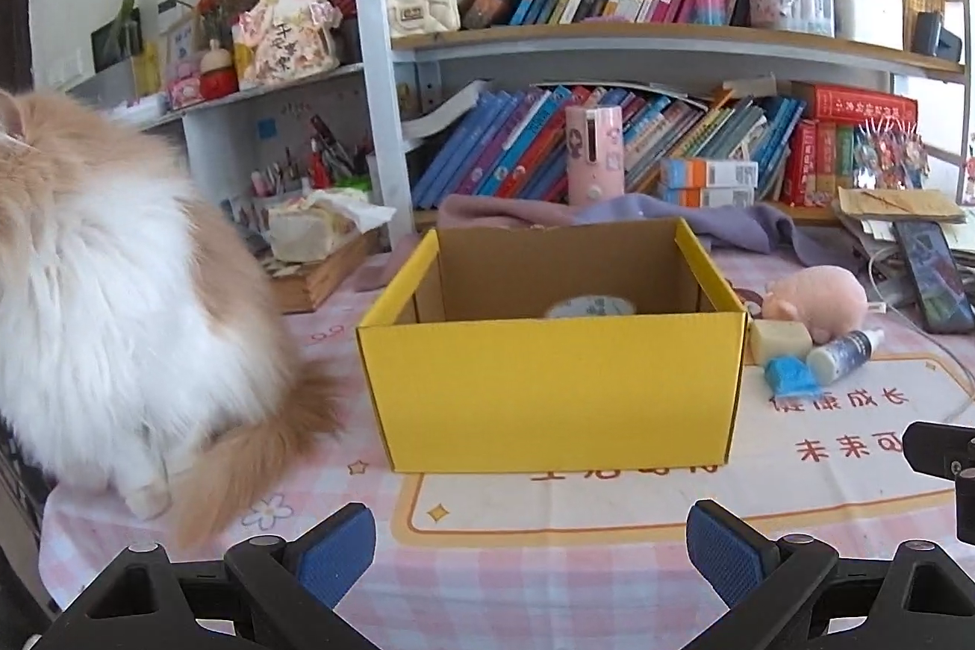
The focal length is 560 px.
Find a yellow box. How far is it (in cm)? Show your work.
Location: (478, 383)
Edge pixels: (361, 356), (745, 340)
Size in the image = √((745 − 361)² + (356 − 340)²) = 384 px
True size ≈ 24.1 cm
Depth = focal length × true size ÷ size in the image = 560 × 24.1 ÷ 384 = 35.1 cm
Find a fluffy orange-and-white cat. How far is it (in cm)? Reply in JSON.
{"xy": [139, 356], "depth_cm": 27.5}
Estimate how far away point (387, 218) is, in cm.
71.1
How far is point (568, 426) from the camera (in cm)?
36.3
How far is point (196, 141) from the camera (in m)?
0.838
